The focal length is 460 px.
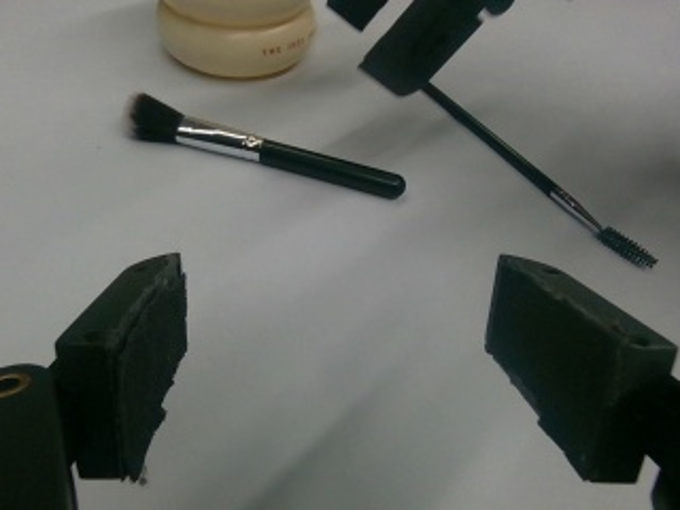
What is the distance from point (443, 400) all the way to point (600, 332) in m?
0.106

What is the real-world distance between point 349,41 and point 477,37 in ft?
0.336

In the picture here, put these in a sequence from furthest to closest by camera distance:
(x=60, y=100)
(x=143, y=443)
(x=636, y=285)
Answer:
(x=60, y=100) > (x=636, y=285) > (x=143, y=443)

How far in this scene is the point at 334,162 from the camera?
235 mm

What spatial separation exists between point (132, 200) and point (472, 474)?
7.15 inches

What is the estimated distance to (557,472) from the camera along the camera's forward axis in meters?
0.163

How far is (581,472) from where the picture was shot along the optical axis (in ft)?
0.258

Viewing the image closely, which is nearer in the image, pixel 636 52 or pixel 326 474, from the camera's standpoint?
pixel 326 474

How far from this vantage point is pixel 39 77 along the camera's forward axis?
0.260 metres

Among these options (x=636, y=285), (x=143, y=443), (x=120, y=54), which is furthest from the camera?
(x=120, y=54)

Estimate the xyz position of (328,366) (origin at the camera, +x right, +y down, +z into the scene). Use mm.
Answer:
(-5, 42, 174)

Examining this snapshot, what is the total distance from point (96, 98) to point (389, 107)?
17.4 cm

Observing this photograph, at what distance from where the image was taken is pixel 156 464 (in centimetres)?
14.3

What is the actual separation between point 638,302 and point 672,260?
1.54 inches

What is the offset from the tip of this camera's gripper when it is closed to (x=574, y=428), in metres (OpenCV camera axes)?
(0.040, 0.021, -0.034)

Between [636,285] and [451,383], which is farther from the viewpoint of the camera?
[636,285]

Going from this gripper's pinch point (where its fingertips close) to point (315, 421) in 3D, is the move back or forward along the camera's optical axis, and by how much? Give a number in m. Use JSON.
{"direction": "forward", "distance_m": 0.047}

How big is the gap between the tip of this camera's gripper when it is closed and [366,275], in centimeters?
9.1

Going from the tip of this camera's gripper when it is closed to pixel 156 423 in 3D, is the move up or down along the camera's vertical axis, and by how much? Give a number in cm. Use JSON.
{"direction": "down", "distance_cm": 2.2}

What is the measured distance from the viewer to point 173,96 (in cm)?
26.5

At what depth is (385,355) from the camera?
7.12 inches

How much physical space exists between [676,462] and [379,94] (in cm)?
26.1

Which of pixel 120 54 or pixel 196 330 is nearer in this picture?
pixel 196 330

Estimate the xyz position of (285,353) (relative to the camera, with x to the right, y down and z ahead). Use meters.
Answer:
(-0.021, 0.038, 0.175)

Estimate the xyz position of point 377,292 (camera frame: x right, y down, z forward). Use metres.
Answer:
(0.015, 0.016, 0.199)

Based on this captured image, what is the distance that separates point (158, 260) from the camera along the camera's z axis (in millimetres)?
91

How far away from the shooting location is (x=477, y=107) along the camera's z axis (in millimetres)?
300
